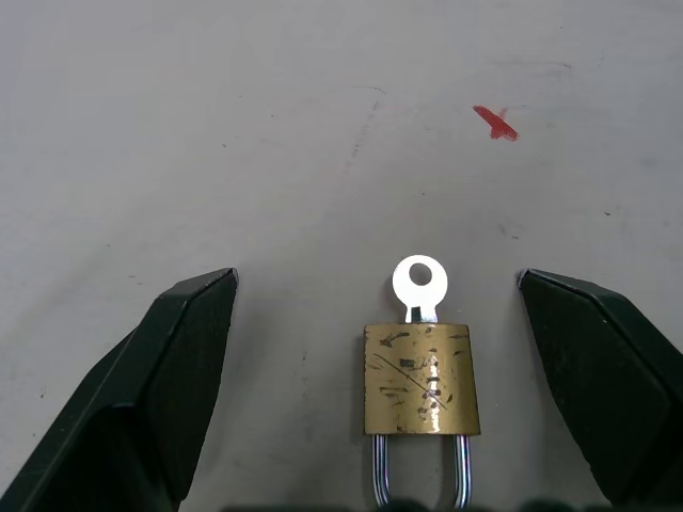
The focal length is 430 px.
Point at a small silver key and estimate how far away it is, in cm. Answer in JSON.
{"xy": [418, 286], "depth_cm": 9.7}
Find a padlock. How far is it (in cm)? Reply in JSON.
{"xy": [421, 378], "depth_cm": 8.4}
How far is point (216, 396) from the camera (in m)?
0.088
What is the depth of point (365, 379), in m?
0.085
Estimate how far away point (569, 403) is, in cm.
8.0
